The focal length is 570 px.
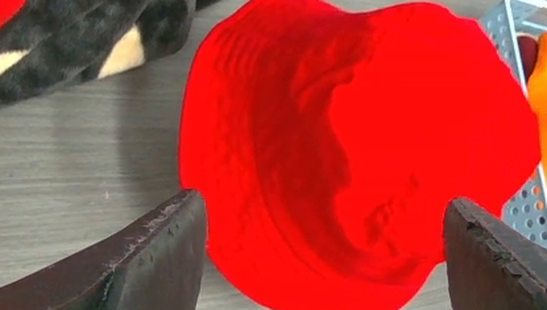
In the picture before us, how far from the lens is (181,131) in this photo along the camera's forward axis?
34.0 centimetres

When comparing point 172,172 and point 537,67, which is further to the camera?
point 537,67

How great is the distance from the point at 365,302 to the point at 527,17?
0.43 metres

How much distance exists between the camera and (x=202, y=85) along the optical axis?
342mm

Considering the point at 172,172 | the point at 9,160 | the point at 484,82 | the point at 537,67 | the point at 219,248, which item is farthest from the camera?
the point at 537,67

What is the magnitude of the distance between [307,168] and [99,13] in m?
0.14

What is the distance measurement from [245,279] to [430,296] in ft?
0.83

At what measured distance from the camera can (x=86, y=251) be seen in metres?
0.10

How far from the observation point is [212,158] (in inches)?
13.26

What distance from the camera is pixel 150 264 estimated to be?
105mm

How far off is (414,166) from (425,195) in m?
0.02

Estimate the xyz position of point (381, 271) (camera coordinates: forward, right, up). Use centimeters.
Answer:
(31.7, 6.1, -6.5)

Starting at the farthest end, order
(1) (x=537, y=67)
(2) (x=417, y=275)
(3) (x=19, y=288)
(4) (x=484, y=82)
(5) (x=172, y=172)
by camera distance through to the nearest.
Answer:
(1) (x=537, y=67)
(5) (x=172, y=172)
(2) (x=417, y=275)
(4) (x=484, y=82)
(3) (x=19, y=288)

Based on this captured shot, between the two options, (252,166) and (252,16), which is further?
(252,16)

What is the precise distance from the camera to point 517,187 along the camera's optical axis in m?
0.31

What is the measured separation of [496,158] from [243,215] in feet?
0.48

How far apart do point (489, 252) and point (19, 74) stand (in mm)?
309

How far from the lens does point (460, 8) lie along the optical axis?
674 mm

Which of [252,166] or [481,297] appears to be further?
[252,166]

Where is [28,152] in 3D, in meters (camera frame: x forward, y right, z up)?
(0.409, -0.167, 0.002)

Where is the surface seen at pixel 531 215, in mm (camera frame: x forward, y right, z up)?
(554, 262, -62)

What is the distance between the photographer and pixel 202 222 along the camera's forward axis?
147 millimetres

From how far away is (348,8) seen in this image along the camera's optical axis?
1.928 ft
